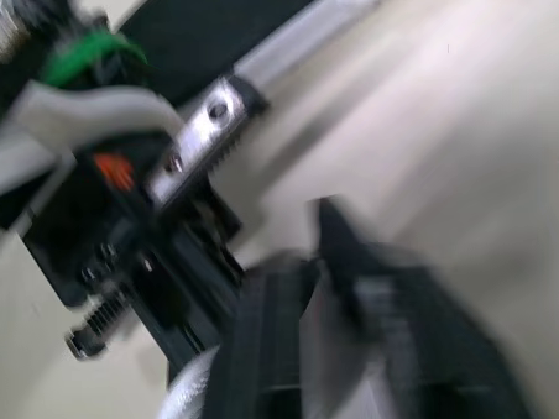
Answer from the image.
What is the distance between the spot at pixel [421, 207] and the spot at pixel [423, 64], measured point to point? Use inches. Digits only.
2.7
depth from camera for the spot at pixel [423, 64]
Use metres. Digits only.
0.210
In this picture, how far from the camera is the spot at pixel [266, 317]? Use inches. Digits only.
2.9
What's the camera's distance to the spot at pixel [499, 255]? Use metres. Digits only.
0.165
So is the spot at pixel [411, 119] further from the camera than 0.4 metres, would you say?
No
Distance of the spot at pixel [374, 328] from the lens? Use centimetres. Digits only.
8.0
